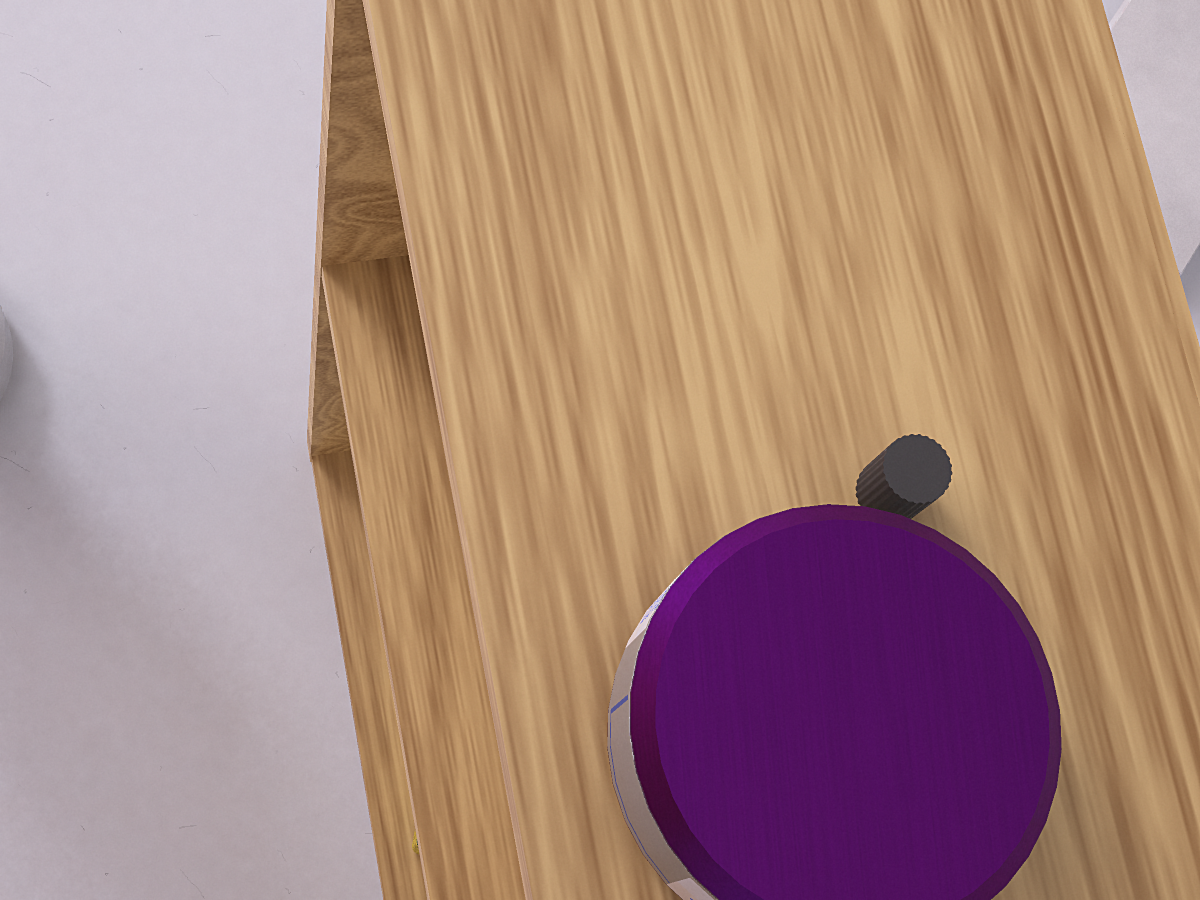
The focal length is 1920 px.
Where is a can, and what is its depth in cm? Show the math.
Position in the image: (835, 717)
Edges: (610, 702), (1057, 702)
Span in the image = 1057 - 610 = 447 px
Actual span ≈ 8.6 cm
Distance = focal length · actual span / span in the image = 1920 · 8.6 / 447 = 36.9 cm
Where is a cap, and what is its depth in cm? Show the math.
Position in the image: (905, 476)
Edges: (881, 453), (927, 506)
Span in the image = √((927 - 881)² + (506 - 453)²) = 70 px
Actual span ≈ 1.4 cm
Distance = focal length · actual span / span in the image = 1920 · 1.4 / 70 = 38.4 cm
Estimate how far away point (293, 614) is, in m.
0.900
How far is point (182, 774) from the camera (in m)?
0.872
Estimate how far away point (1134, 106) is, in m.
1.009
